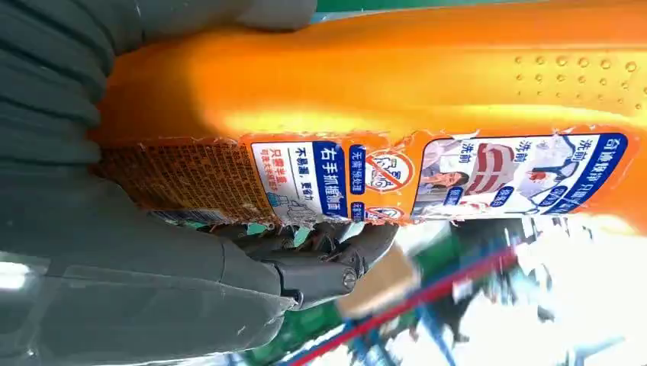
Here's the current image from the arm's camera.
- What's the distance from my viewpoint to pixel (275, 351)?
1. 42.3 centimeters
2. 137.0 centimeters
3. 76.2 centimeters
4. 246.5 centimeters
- 4.
